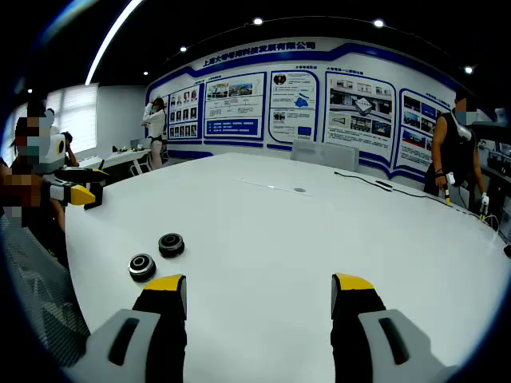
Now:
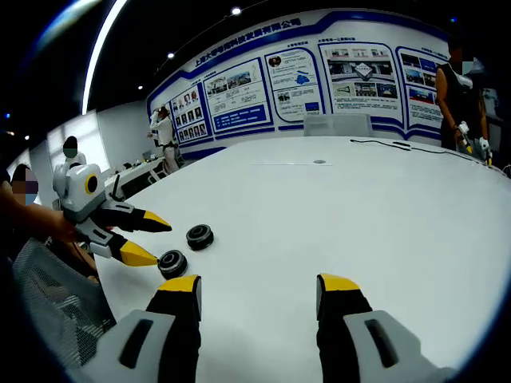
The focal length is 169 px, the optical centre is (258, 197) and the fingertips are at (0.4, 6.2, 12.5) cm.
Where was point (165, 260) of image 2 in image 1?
[135, 262]
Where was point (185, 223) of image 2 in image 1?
[159, 228]
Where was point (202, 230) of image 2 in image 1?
[174, 239]
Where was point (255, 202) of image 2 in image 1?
[231, 220]
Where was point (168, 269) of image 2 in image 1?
[138, 272]
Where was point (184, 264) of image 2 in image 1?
[153, 270]
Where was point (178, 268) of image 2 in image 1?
[147, 272]
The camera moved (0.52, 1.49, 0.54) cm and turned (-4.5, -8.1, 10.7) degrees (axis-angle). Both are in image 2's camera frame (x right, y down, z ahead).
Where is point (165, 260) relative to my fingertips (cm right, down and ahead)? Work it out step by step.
Match in image 1: (135, 262)
Lens distortion: too large to triangulate
Depth ≈ 19.4 cm
Right of the camera ≈ -12.7 cm
Down from the camera ≈ 8.5 cm
From the fingertips = (right, down, depth) − fingertips = (-12.7, 8.5, 19.4) − (0.4, 6.2, 12.5) = (-13.1, 2.3, 6.9) cm
Would closing now pinch that exact spot? no
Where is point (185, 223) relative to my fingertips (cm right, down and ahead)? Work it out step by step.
Match in image 1: (159, 228)
Lens distortion: too large to triangulate
Depth ≈ 31.5 cm
Right of the camera ≈ -14.7 cm
Down from the camera ≈ 5.2 cm
From the fingertips = (right, down, depth) − fingertips = (-14.7, 5.2, 31.5) − (0.4, 6.2, 12.5) = (-15.1, -1.0, 19.0) cm
Would closing now pinch that exact spot? no
